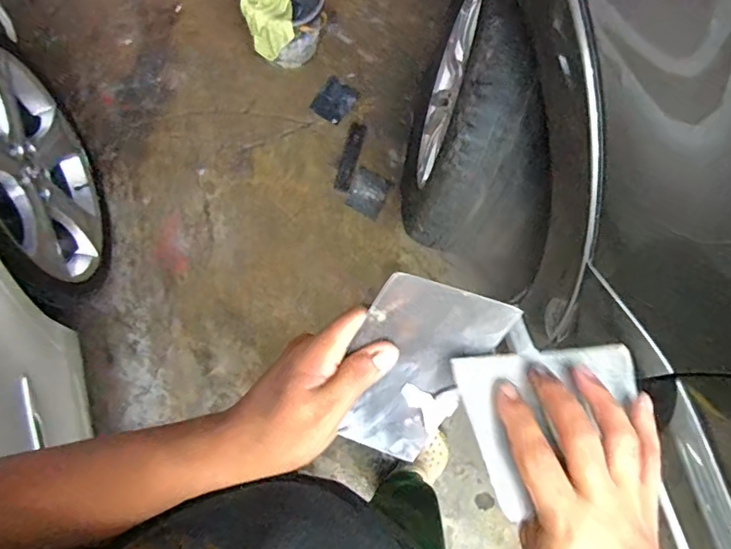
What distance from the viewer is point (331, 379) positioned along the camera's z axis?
31.2cm

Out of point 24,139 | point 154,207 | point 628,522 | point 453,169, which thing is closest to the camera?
point 628,522

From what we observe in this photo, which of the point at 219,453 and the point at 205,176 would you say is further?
the point at 205,176

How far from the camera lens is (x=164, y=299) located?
149.4 cm

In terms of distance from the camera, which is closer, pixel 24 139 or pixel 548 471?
pixel 548 471

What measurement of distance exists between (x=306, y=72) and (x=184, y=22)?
1.500 ft

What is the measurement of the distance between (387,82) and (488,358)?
57.30 inches

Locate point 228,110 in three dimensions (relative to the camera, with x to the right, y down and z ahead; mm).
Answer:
(-439, -527, 1612)

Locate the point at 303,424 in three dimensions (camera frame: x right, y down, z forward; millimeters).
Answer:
(-37, 91, 304)

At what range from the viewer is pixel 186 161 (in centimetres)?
154.9

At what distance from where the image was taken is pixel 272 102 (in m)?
1.60

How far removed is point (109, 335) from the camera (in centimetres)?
144.7

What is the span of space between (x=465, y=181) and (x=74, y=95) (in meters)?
1.30

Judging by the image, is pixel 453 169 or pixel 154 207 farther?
pixel 154 207

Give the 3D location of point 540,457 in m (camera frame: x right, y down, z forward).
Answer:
(0.104, 0.109, 0.299)

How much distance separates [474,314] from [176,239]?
1.34 meters

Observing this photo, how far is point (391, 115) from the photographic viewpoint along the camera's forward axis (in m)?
1.62

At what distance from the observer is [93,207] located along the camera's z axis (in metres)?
1.47

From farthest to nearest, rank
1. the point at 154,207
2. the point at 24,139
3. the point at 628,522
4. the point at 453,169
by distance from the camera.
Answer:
the point at 154,207 > the point at 24,139 > the point at 453,169 > the point at 628,522

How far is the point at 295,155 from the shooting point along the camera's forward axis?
5.281 feet

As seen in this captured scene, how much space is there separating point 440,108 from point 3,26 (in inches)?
43.29

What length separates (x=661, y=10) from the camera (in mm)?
776

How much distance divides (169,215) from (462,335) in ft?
4.50
